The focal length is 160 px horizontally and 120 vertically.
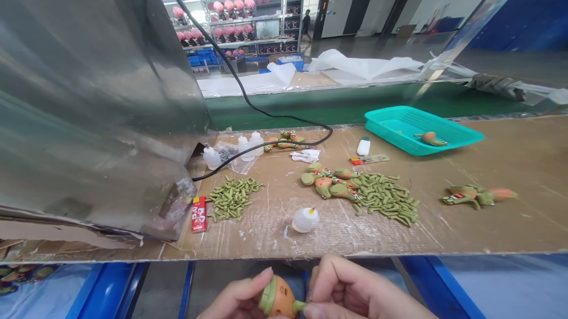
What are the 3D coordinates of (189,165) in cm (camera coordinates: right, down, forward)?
(-25.5, 2.1, 38.1)

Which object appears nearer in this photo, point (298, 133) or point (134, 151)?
point (134, 151)

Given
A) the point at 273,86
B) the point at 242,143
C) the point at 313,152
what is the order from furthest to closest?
the point at 273,86, the point at 313,152, the point at 242,143

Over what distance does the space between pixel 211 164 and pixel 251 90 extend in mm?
653

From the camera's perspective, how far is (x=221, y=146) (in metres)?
0.423

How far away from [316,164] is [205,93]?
80.5cm

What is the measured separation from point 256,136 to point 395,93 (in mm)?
1016

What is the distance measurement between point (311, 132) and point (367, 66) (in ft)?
2.446

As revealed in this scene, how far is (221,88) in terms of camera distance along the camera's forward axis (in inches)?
32.66

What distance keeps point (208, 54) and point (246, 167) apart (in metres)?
5.753

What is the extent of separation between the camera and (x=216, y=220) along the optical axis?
0.276 m

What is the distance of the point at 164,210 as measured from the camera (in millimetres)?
212

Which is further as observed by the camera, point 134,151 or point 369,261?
point 369,261

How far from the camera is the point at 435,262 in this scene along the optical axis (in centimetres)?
36.0

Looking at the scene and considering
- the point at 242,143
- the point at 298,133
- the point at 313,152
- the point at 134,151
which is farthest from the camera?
the point at 298,133

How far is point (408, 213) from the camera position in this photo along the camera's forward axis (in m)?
0.321

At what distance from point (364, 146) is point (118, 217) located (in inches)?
20.41

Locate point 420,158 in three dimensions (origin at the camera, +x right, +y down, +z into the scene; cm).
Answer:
(32.1, -0.4, 44.4)

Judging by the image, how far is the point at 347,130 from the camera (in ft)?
1.708

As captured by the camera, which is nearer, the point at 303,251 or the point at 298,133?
the point at 303,251

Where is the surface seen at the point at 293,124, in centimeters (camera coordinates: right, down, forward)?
(2.8, -16.0, 55.4)

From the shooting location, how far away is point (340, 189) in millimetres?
327

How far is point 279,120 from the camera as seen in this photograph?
0.576m
